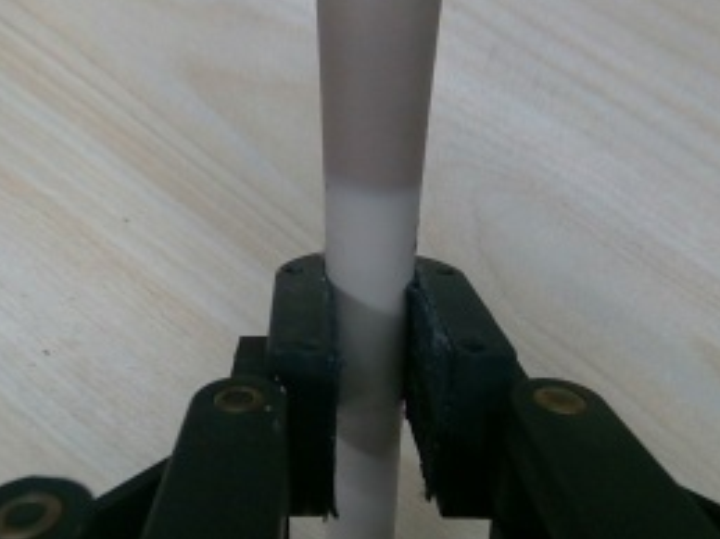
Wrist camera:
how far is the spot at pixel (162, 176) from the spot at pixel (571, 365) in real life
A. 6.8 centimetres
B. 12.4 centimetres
B

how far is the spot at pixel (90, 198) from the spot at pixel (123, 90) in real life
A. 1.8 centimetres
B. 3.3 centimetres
B

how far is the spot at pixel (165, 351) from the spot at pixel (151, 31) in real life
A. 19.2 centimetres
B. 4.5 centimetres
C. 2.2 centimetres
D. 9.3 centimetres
D

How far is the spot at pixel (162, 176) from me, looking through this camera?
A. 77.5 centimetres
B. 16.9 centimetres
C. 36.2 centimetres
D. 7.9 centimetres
B

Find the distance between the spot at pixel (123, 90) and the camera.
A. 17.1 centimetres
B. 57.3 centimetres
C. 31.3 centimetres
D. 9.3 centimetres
A

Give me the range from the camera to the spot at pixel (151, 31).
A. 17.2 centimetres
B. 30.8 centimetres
A

